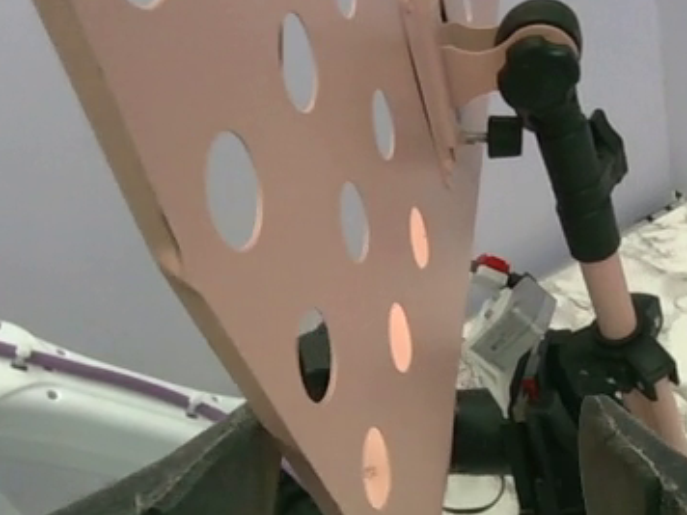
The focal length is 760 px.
Input: Find the real distance, not the image one, between pixel (427, 203) and pixel (244, 284). Roughly is fine.
Output: Around 136 millimeters.
Input: Find the real distance, not the image one, between pixel (344, 139) and pixel (550, 498). Roughly is fine.
Output: Around 320 millimeters.
Input: Find the real distance, not the image one, between pixel (180, 407) and pixel (51, 307). Roughly is fine.
Output: Around 360 millimeters.
Input: Now determine: pixel (58, 371) or pixel (427, 203), which is farther from the camera?
Output: That would be pixel (58, 371).
